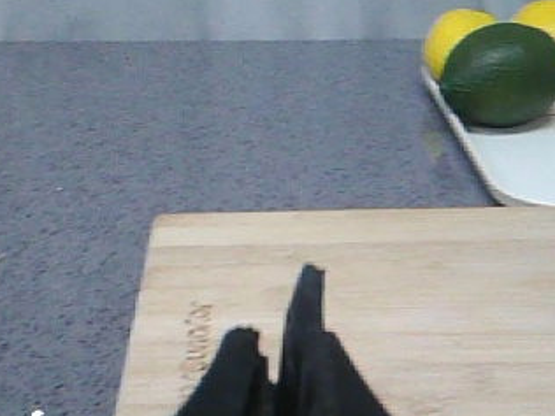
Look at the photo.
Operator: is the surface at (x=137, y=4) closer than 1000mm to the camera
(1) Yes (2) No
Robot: (1)
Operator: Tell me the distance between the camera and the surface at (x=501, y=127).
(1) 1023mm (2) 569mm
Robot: (2)
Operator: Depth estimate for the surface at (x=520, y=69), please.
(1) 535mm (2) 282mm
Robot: (1)
